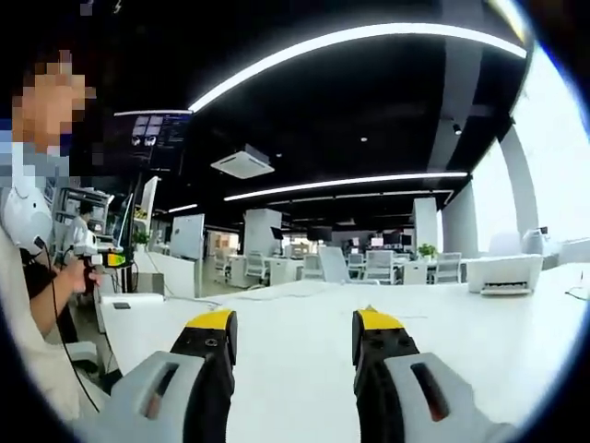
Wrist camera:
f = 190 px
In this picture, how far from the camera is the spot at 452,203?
~4.16 metres

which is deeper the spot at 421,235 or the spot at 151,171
The spot at 421,235

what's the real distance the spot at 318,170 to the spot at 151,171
~3.64 metres

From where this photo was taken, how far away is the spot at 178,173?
~0.78 metres

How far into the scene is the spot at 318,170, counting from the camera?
~4.03 metres

